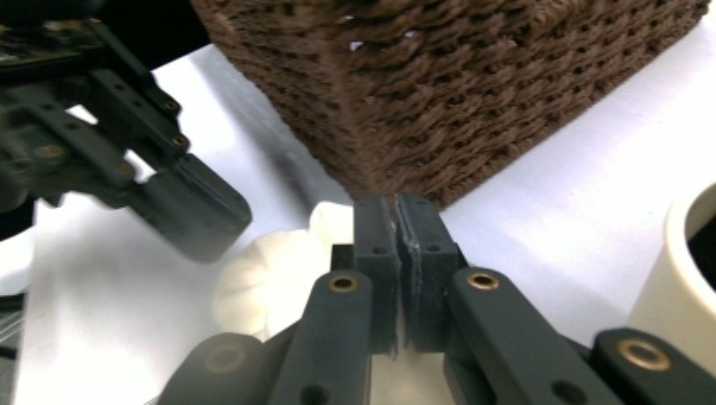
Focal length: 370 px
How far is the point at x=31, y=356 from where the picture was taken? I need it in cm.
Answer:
18.8
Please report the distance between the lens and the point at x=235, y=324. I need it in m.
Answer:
0.165
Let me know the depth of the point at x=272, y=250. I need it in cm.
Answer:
16.9
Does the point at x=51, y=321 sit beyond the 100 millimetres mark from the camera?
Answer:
Yep
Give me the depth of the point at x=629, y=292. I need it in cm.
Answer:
14.0
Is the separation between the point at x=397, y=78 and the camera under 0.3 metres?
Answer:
Yep
